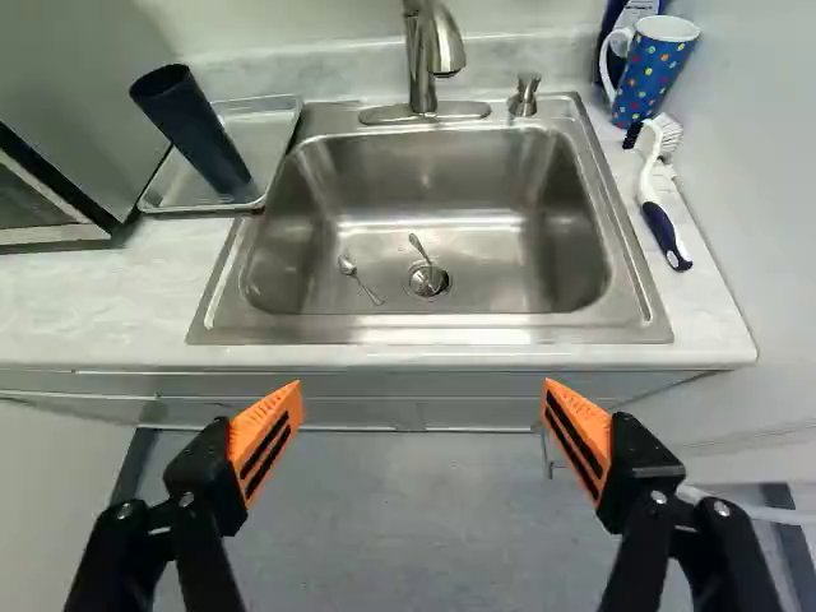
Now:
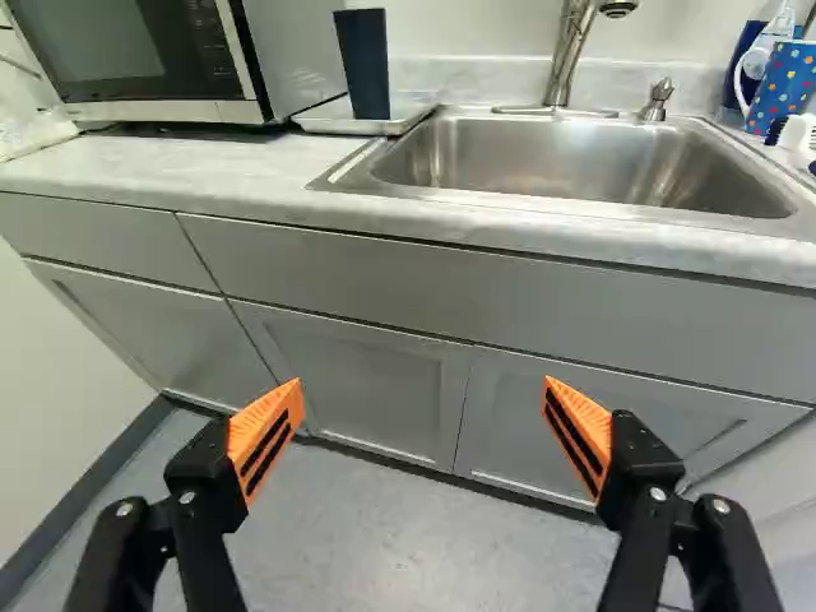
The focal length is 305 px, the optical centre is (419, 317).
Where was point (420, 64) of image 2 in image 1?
[263, 63]
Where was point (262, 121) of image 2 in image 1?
[107, 235]
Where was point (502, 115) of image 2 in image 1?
[370, 127]
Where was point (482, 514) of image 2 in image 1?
[439, 450]
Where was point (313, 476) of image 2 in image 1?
[300, 458]
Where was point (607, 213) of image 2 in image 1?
[448, 337]
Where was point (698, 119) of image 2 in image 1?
[570, 97]
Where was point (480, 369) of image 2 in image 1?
[397, 402]
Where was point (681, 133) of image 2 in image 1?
[550, 134]
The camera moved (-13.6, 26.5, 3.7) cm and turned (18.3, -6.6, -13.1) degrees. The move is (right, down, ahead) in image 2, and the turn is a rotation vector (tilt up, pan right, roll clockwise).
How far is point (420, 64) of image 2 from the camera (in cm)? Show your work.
Same point in image 1: (263, 63)
Lens distortion: small
With the camera's turn undone = (263, 63) rotated by (-18.3, 6.6, 13.1) degrees = (366, 184)
Shift in y = 184 - 64 = 120 px
Pixels from centre = 184 - 317 = -133 px
Depth = (focal length · move down - pixels from centre · move ahead) / shift = (305 · 26.5 - (-133) · 3.7) / 120 = (8082.5 - (-492.1)) / 120 = 8574.6 / 120 = 71.5 cm
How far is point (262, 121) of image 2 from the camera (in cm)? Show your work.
Same point in image 1: (107, 235)
Lens distortion: small
With the camera's turn undone = (107, 235) rotated by (-18.3, 6.6, 13.1) degrees = (198, 282)
Shift in y = 282 - 121 = 161 px
Pixels from centre = 282 - 317 = -35 px
Depth = (focal length · move down - pixels from centre · move ahead) / shift = (305 · 26.5 - (-35) · 3.7) / 161 = (8082.5 - (-129.5)) / 161 = 8212 / 161 = 51.0 cm
